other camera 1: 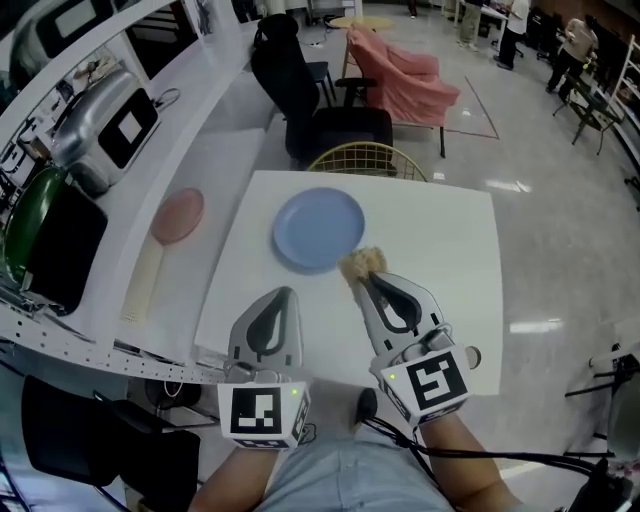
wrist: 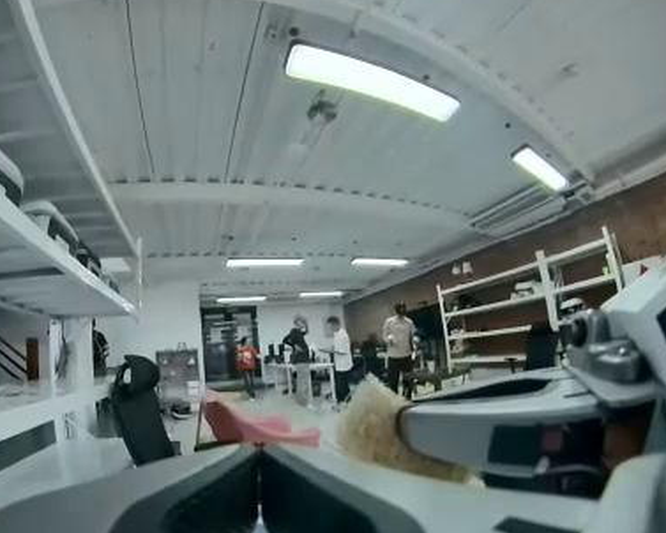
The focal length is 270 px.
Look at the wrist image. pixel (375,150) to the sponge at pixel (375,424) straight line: 2.9 m
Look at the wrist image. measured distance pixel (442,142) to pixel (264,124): 1.7 m
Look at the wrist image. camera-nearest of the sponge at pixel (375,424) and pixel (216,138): the sponge at pixel (375,424)
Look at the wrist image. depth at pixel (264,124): 2.1 m
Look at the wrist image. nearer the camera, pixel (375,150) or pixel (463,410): pixel (463,410)
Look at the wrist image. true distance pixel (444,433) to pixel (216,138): 2.5 m
